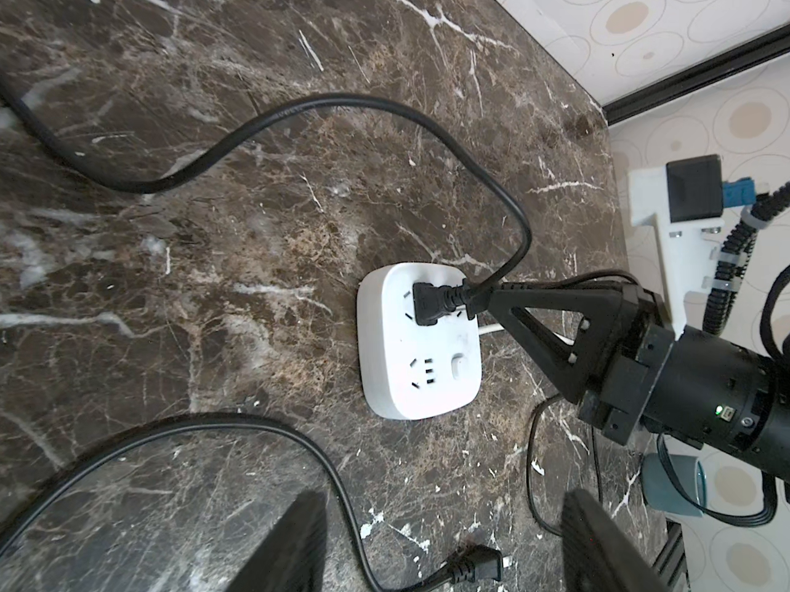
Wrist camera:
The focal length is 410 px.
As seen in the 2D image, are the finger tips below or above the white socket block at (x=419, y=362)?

Below

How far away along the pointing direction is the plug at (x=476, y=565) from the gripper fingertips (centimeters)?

12.0cm

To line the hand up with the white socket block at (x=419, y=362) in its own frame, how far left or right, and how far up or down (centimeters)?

1.4cm left, 8.0cm down

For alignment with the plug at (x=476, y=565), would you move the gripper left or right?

Right

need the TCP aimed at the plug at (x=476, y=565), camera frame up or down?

Down

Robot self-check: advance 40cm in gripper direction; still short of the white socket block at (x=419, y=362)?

Nope

